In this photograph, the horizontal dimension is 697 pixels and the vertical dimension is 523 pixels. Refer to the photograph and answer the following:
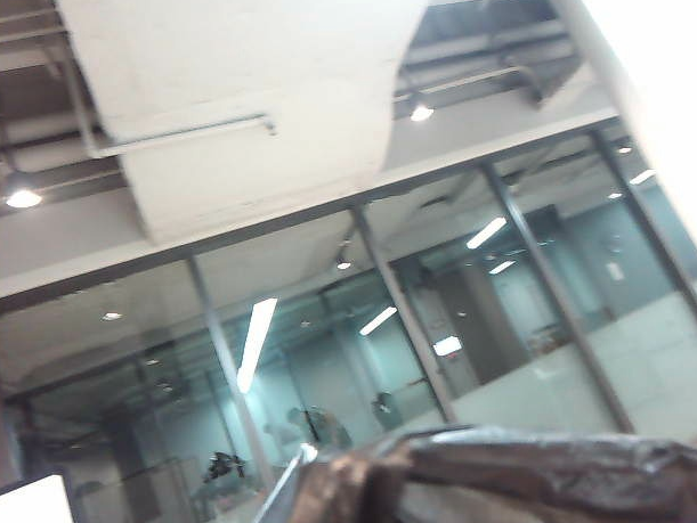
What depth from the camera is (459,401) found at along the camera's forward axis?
126.85 inches

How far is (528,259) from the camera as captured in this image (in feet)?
12.032

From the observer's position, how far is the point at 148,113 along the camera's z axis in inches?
84.31

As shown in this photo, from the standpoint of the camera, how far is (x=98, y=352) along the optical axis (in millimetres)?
3344

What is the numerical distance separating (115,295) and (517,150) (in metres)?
2.917

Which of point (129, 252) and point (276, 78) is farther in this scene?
point (129, 252)

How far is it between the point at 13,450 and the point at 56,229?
1116mm

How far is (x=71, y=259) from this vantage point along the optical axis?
277.2 cm

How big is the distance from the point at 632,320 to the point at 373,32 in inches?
111.09

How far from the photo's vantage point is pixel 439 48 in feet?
11.099

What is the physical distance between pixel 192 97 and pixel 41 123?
3.747 feet

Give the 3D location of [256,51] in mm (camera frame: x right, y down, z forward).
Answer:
(-369, -841, 2088)

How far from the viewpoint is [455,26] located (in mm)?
3445

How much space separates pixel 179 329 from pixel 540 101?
3129mm

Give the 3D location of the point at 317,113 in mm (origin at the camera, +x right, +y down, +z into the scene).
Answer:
(-149, -720, 2519)

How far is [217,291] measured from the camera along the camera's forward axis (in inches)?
139.76

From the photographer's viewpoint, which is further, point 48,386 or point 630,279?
point 630,279

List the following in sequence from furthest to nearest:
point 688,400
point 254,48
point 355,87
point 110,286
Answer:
1. point 688,400
2. point 110,286
3. point 355,87
4. point 254,48

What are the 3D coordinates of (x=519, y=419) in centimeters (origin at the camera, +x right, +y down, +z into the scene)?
(107.5, 99.6, 325.3)

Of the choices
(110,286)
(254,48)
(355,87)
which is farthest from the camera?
(110,286)

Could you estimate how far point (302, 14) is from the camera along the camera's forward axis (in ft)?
6.621

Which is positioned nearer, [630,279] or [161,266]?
[161,266]

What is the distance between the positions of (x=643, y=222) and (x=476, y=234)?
1362mm
